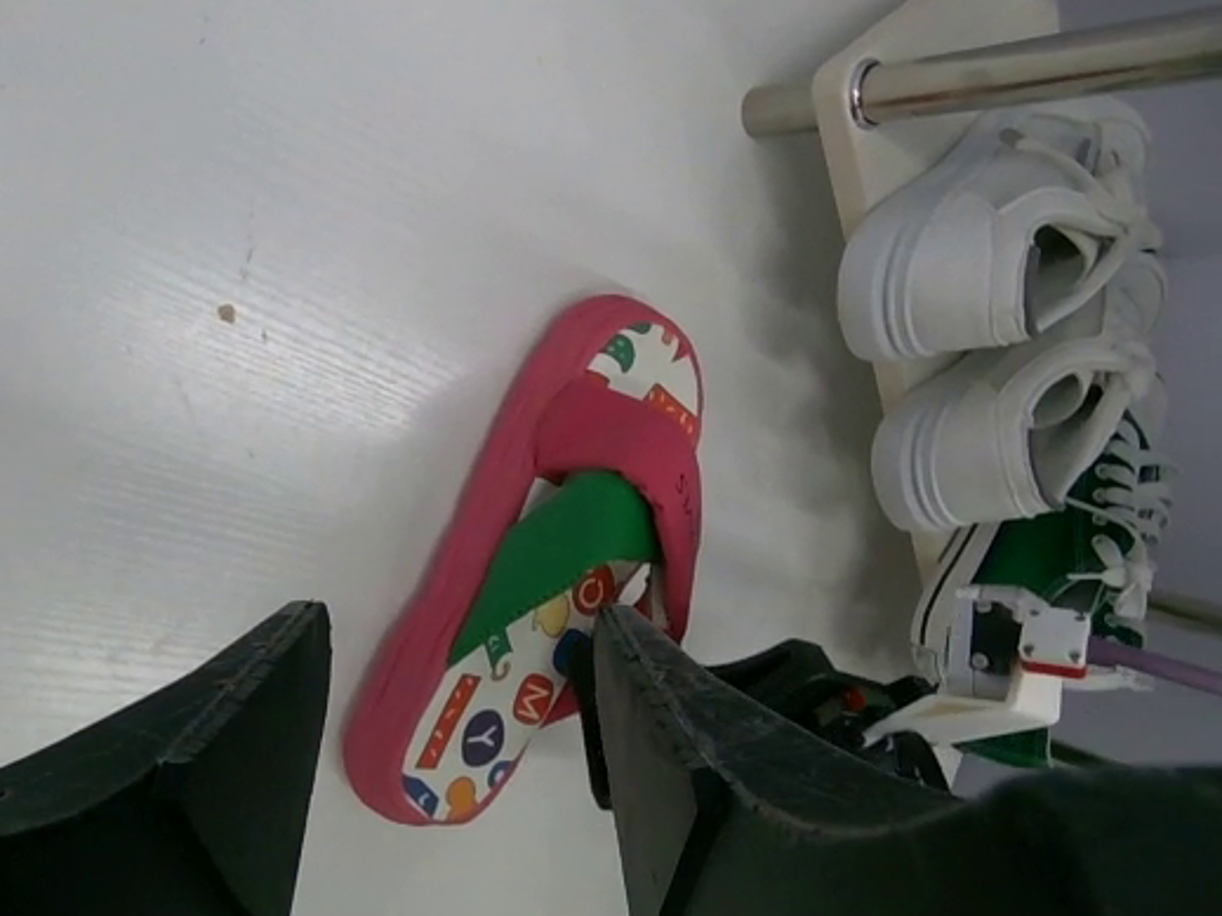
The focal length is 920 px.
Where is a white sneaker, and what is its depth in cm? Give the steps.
Pixel: (999, 243)
Edge pixels: (846, 249), (1145, 208)
Span in the image = √((1145 - 846)² + (249 - 208)²) = 302 px
Actual span ≈ 13.8 cm
Depth = focal length · actual span / span in the image = 920 · 13.8 / 302 = 42.0 cm
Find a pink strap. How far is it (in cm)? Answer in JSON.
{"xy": [592, 427], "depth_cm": 37.7}
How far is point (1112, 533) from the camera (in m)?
0.513
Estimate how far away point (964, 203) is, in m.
0.410
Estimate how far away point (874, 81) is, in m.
0.407
